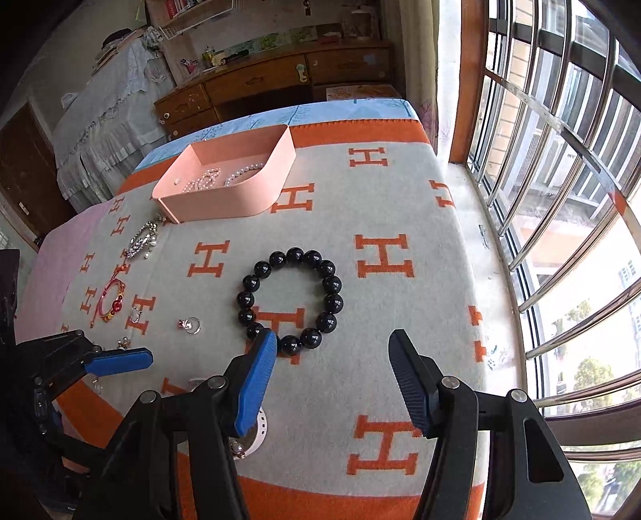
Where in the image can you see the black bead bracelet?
(293, 296)

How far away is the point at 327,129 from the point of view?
0.343 metres

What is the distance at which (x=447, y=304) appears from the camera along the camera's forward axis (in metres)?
0.180

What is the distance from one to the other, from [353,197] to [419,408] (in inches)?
8.75

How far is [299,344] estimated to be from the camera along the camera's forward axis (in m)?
0.179

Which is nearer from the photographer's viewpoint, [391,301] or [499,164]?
[391,301]

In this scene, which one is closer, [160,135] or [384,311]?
[384,311]

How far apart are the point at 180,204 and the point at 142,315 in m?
0.142

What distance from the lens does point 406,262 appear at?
20.4 centimetres

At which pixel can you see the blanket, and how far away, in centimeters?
[381,200], 24.4 centimeters

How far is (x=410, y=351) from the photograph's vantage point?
0.303ft

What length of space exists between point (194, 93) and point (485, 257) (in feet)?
4.596

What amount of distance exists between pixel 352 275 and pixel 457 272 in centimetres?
9.3

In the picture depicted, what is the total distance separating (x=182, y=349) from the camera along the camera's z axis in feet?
0.630

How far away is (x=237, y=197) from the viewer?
0.783 feet

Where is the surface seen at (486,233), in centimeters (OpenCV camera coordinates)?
(47.8, -12.6, 63.4)

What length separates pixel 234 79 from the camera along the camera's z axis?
30.88 inches

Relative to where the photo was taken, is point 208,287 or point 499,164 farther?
point 499,164

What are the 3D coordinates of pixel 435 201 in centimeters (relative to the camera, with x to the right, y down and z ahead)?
(11.1, -7.8, 23.5)
